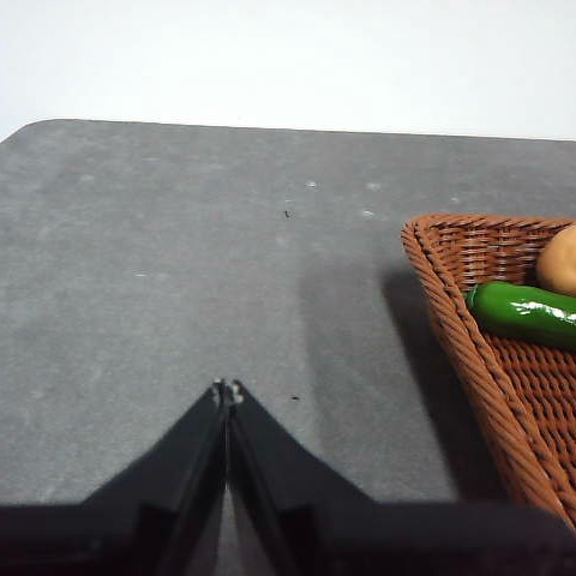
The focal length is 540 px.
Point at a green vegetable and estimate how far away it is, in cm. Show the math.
Position in the image: (526, 312)
Opposite edges: (530, 340), (541, 290)
Span in pixels = sqrt((541 - 530)^2 + (340 - 290)^2) = 51 px
Actual span ≈ 3.1 cm
Depth = focal length * actual span / span in pixels = 540 * 3.1 / 51 = 32.8 cm
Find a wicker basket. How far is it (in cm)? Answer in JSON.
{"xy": [534, 395], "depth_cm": 29.6}
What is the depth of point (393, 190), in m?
0.56
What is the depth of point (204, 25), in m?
0.68
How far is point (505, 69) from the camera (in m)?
0.69
